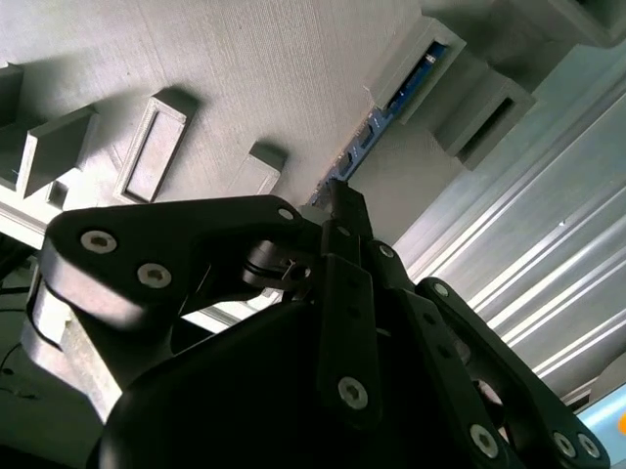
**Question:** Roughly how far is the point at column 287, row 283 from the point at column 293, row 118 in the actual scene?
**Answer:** 9.1 centimeters

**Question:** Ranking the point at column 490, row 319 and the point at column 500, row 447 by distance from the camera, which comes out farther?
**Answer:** the point at column 490, row 319

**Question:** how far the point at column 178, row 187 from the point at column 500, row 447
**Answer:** 17.5 centimeters

